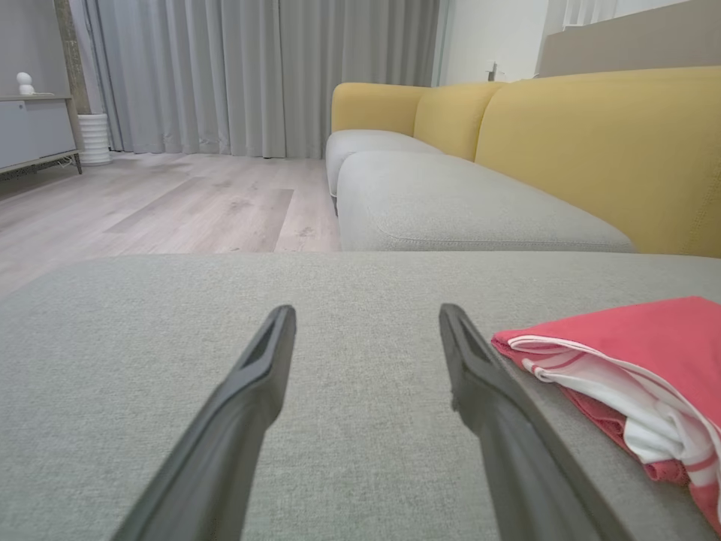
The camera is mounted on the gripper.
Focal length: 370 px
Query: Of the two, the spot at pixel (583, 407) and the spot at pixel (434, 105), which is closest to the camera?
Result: the spot at pixel (583, 407)
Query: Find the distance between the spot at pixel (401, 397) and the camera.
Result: approximately 0.232 metres
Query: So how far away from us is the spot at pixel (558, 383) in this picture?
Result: approximately 0.228 metres
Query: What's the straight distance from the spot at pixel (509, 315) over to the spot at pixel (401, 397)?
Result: approximately 0.145 metres
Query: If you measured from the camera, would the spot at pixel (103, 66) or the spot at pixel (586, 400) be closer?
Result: the spot at pixel (586, 400)
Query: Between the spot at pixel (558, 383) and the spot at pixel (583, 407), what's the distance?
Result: approximately 0.021 metres
